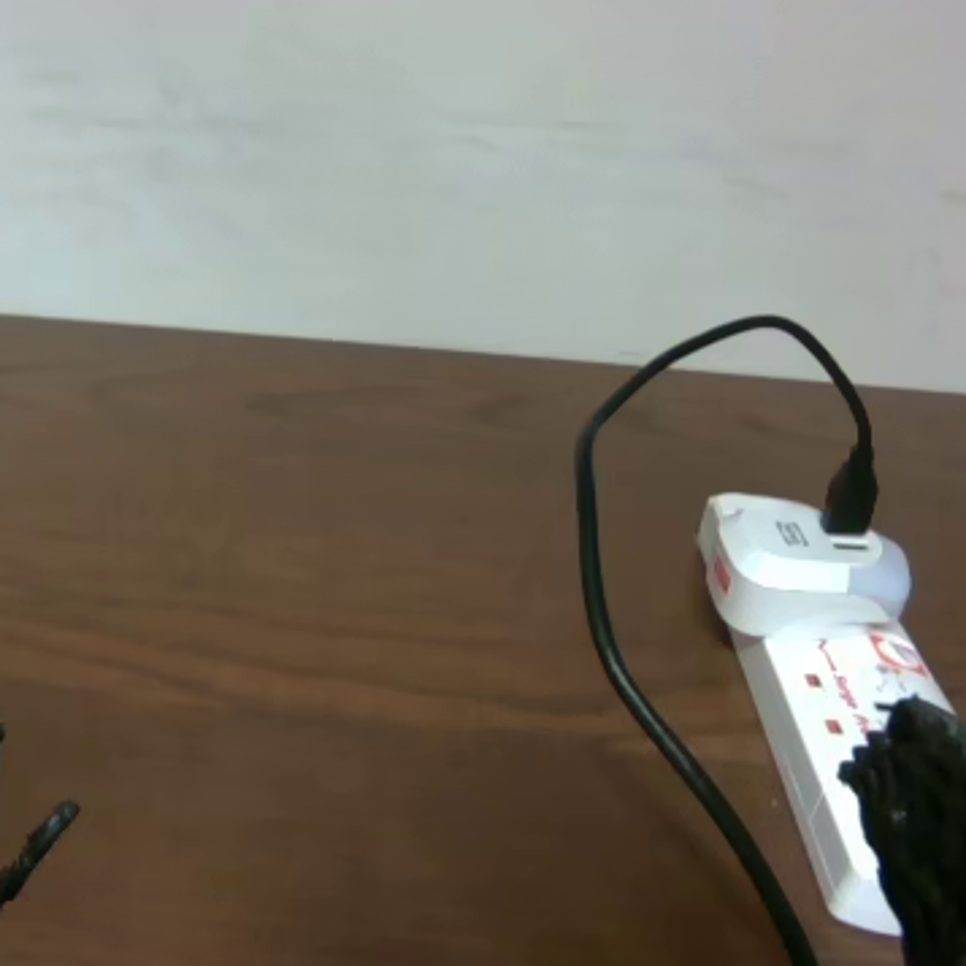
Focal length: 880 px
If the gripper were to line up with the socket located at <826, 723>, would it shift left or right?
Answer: For alignment with the socket located at <826, 723>, the direction of travel is right.
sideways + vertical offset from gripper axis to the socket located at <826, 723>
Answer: Aligning the claw with the socket located at <826, 723> in the gripper's frame takes 140 millimeters right and 129 millimeters down.
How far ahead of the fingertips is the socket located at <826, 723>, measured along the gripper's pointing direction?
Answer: Only counting the approach direction, the socket located at <826, 723> is forward of the fingertip plane by 165 millimeters.
